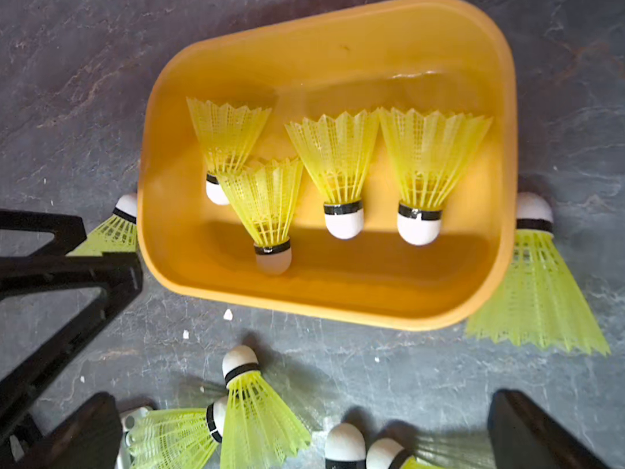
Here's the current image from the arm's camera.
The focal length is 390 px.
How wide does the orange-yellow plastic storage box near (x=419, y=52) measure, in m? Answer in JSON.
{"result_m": 0.165}
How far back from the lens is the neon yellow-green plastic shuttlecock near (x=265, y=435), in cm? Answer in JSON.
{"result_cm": 24.6}
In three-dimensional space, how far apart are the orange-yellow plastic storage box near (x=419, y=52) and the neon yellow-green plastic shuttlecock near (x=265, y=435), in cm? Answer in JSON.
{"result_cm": 24.8}
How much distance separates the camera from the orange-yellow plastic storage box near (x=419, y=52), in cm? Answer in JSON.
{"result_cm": 24.9}
